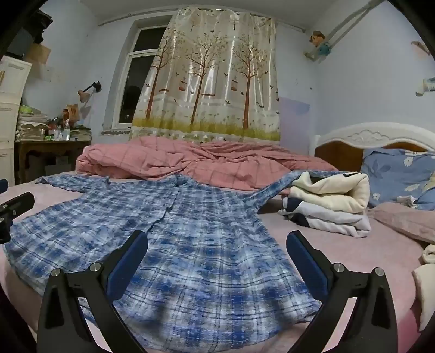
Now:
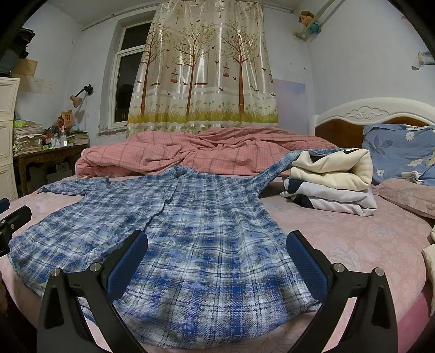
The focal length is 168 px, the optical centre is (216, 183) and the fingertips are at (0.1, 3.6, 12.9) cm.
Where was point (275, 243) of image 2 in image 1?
[274, 258]
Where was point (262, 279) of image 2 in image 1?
[261, 290]
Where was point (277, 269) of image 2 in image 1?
[276, 282]
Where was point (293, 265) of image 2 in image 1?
[291, 279]
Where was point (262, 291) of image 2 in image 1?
[262, 302]
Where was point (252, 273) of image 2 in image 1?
[253, 285]
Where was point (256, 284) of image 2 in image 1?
[256, 295]
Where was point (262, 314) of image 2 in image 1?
[262, 322]
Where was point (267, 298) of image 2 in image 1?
[267, 308]
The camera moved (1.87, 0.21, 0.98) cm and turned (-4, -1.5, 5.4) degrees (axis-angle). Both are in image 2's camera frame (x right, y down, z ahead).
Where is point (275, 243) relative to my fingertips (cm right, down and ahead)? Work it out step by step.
In image 1: (274, 258)
Lens distortion: too large to triangulate
Depth by eye ≈ 22.4 cm
Right of the camera ≈ 8.6 cm
Down from the camera ≈ 8.8 cm
Offset = (right, down, depth) - fingertips = (8.6, 8.8, 22.4) - (0.1, 3.6, 12.9) = (8.5, 5.2, 9.5) cm
Between the fingers? no
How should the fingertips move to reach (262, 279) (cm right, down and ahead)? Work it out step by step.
In image 1: (261, 290)
Lens distortion: too large to triangulate
Depth by eye ≈ 16.5 cm
Right of the camera ≈ 5.2 cm
Down from the camera ≈ 11.0 cm
Offset = (right, down, depth) - fingertips = (5.2, 11.0, 16.5) - (0.1, 3.6, 12.9) = (5.1, 7.4, 3.6) cm
Between the fingers? no
